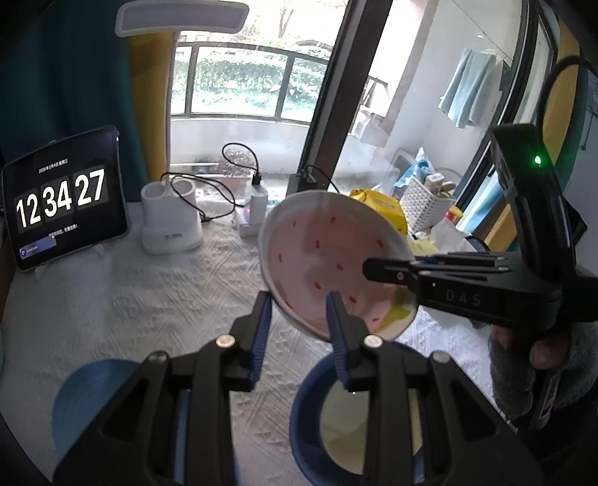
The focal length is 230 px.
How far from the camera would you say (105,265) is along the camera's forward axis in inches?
9.96

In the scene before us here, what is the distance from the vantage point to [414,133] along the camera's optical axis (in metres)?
2.053

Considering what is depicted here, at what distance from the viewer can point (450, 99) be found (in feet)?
4.148

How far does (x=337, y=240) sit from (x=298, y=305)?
0.214 feet

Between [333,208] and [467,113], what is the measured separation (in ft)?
5.745

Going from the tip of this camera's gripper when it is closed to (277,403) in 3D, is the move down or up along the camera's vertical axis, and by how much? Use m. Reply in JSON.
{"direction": "down", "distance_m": 0.143}

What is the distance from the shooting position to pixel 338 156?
52.4cm

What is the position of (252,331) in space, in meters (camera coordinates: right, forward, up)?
(-0.018, 0.085, -0.036)

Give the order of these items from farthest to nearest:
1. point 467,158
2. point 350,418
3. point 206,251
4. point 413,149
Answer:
point 413,149 > point 467,158 > point 206,251 > point 350,418

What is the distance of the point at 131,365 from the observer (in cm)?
16.4

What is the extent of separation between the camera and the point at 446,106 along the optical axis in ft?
4.341

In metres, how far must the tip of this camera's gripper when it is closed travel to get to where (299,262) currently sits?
0.051

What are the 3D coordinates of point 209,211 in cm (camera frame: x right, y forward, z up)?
(-16.1, 39.6, 5.6)

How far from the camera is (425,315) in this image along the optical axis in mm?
336

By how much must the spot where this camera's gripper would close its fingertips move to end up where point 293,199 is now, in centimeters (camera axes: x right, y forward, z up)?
(-0.3, 3.5, 6.5)

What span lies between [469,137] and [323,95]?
180.0cm

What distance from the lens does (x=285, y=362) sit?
0.802 ft

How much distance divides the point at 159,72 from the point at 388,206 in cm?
47.3

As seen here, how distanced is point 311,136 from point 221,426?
55.9 centimetres

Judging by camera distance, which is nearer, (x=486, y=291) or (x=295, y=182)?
(x=486, y=291)

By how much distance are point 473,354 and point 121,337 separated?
545 mm

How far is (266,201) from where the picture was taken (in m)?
0.348

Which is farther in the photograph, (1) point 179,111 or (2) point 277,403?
(1) point 179,111

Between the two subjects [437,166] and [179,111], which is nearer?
[179,111]

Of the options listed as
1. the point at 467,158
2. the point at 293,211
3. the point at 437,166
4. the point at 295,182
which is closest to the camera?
the point at 293,211

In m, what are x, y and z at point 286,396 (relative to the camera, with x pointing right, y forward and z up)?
(-0.012, 0.214, -0.172)

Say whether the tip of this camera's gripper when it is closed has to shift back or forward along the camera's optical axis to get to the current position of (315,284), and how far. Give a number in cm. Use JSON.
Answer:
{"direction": "forward", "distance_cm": 4.5}
